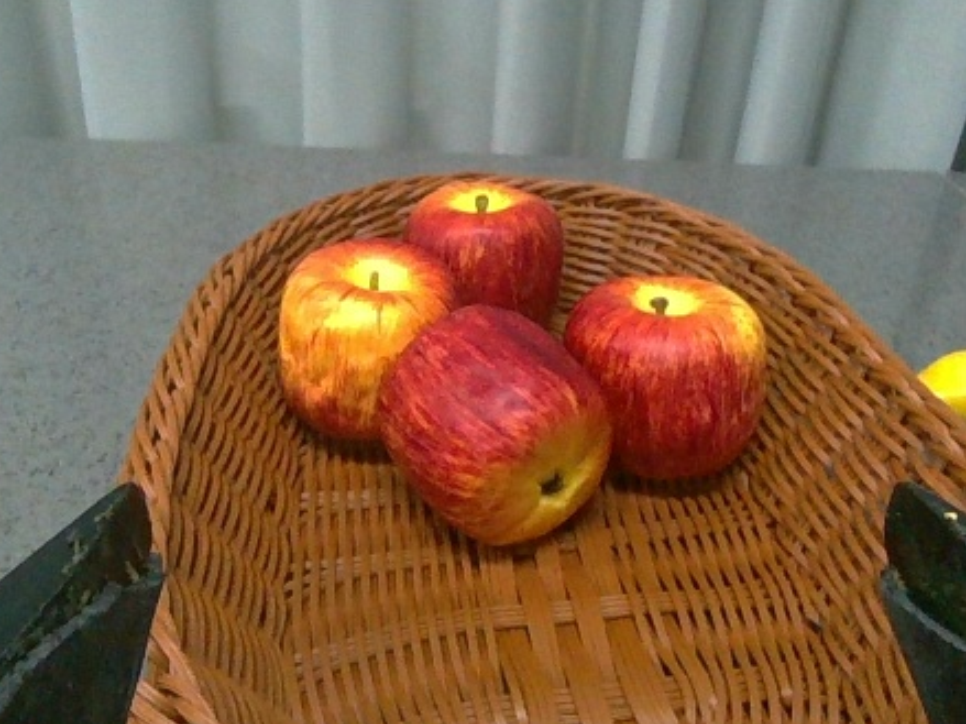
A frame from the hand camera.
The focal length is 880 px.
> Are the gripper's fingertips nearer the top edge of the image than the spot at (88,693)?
yes
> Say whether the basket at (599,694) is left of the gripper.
no
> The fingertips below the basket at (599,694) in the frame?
no
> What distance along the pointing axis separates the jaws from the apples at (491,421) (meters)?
approximately 0.13 m
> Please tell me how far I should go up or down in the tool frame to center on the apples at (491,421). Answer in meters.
0.08 m down
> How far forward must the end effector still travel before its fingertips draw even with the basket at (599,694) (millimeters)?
approximately 78 mm
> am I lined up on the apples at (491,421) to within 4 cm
no
